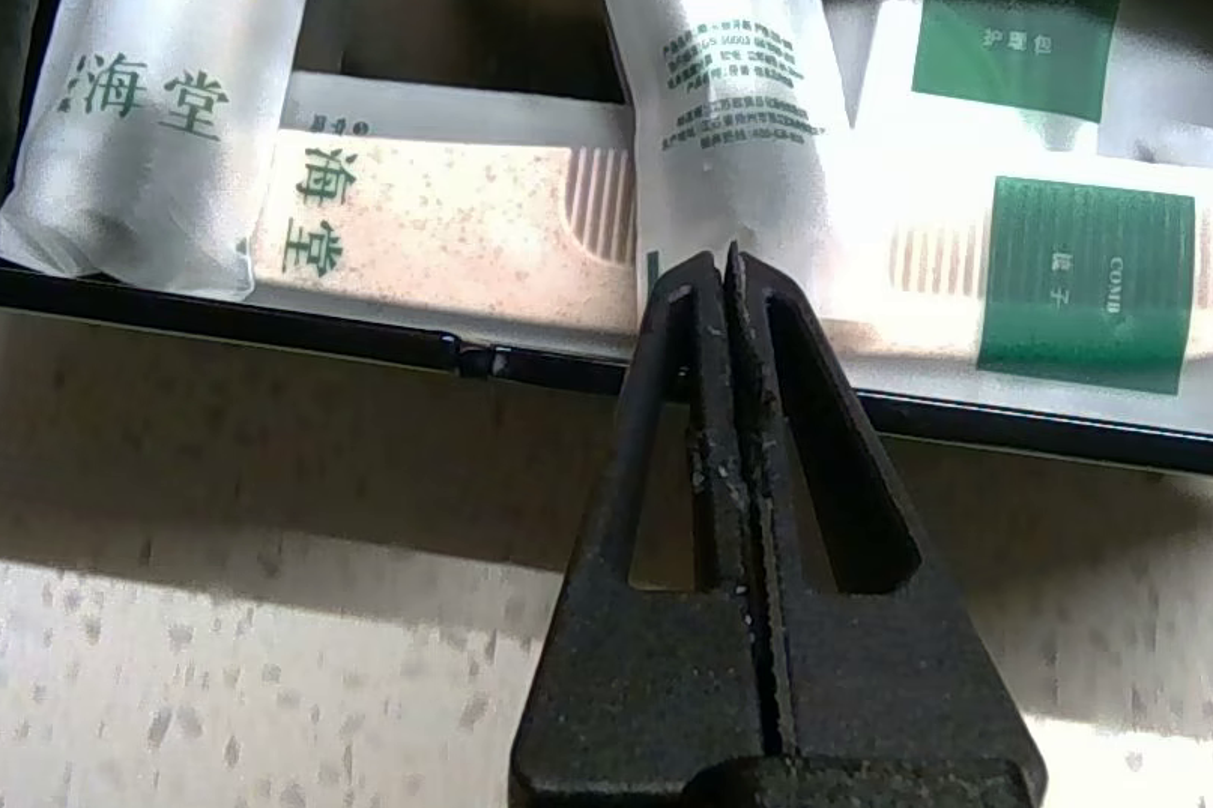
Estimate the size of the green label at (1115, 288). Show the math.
True size ≈ 2.8 cm
Edges: (987, 276), (1191, 296)
Size in pixels = √((1191 − 987)² + (296 − 276)²) = 205 px
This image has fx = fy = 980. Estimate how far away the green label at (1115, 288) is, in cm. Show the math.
Depth = focal length × true size / size in pixels = 980 × 2.8 / 205 = 13.4 cm
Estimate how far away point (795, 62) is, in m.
0.14
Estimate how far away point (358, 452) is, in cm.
16.3
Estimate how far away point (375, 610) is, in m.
0.16
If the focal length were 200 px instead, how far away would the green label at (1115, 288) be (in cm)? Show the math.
Depth = focal length × true size / size in pixels = 200 × 2.8 / 205 = 2.7 cm
